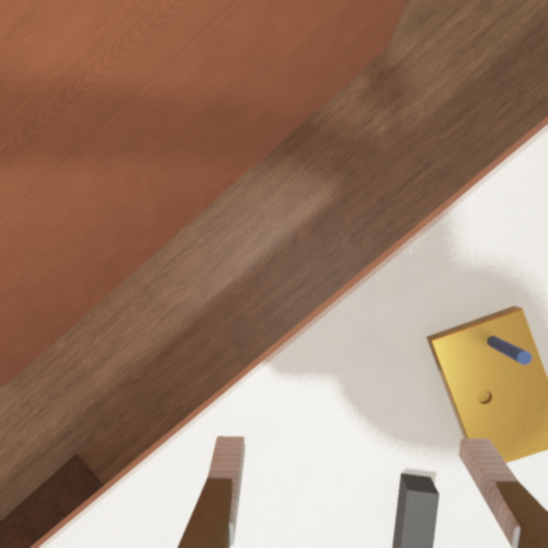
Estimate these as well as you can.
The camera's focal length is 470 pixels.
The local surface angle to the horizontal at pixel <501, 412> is 0 deg.
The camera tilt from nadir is 5 deg.
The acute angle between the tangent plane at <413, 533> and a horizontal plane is 0 deg.
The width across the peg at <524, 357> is 0.5 centimeters.
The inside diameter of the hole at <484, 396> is 0.7 centimeters.
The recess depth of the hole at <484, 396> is 0.3 centimeters.
